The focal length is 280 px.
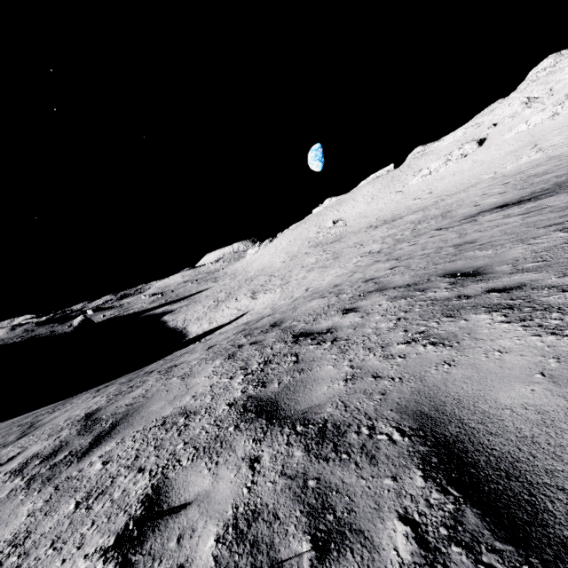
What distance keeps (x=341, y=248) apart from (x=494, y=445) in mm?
40385

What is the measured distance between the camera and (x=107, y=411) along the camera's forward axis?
4.76 metres

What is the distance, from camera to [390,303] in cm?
463

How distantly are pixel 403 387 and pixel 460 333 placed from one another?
3.11 ft

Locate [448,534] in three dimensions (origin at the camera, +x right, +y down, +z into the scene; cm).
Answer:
(66, 100, 114)

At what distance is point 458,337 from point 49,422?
841 centimetres

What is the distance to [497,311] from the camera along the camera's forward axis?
9.34ft

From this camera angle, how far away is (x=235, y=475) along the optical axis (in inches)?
75.3

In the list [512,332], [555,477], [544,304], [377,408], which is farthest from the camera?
[544,304]

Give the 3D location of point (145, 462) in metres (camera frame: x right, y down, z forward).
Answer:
(-1.25, 1.61, 2.55)

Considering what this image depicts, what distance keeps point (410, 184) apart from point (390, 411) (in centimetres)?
6355

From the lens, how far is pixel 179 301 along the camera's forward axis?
76062 mm

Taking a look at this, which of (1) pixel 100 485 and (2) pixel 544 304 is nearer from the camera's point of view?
(1) pixel 100 485

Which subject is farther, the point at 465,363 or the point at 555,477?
the point at 465,363

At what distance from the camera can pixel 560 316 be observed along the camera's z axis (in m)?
2.34

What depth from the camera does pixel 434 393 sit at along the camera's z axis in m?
2.01

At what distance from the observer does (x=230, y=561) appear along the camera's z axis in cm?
134

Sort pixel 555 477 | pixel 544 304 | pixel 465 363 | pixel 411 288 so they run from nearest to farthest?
pixel 555 477, pixel 465 363, pixel 544 304, pixel 411 288

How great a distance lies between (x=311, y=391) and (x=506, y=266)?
3.71 m

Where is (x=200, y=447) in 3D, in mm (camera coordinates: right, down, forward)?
(-718, 1402, 2432)

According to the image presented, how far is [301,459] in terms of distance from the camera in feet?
6.05

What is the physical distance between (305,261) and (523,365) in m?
44.2

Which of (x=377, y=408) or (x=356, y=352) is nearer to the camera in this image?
(x=377, y=408)
